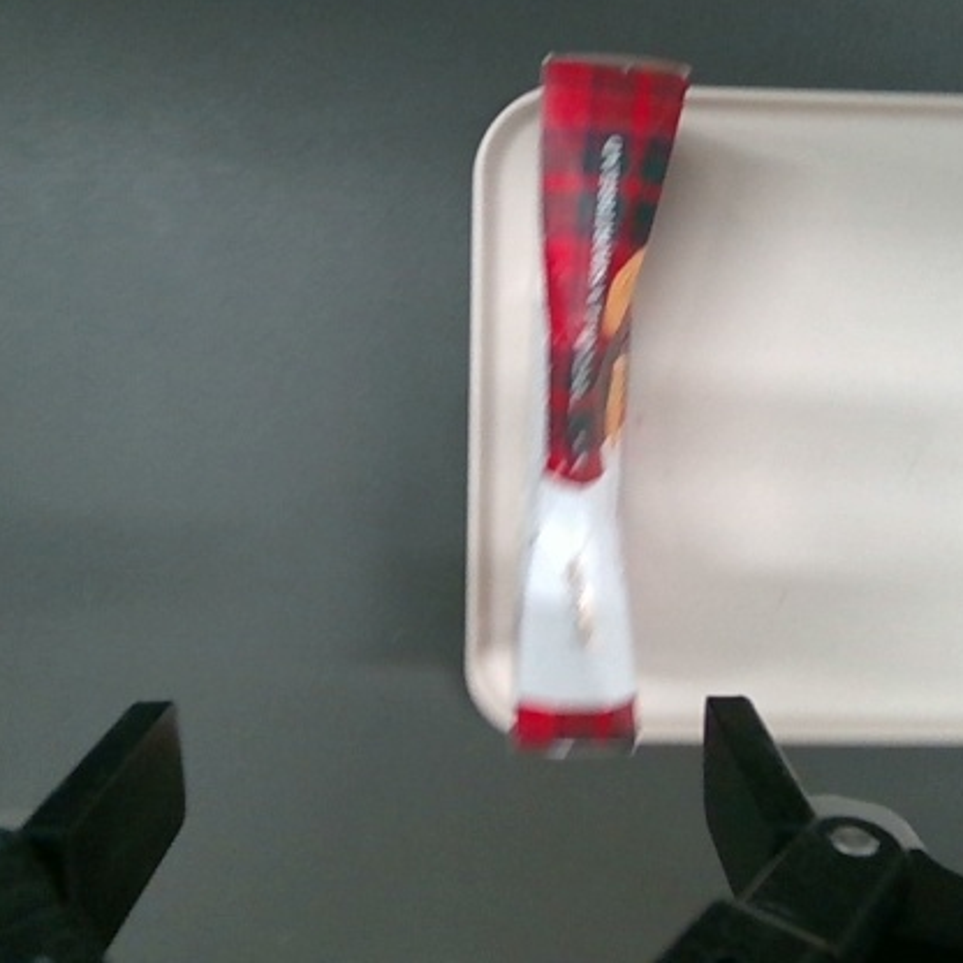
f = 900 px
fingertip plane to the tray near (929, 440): 21.3 centimetres
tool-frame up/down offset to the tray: up 0.8 centimetres
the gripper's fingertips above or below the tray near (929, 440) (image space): below
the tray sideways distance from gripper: right 19.2 centimetres
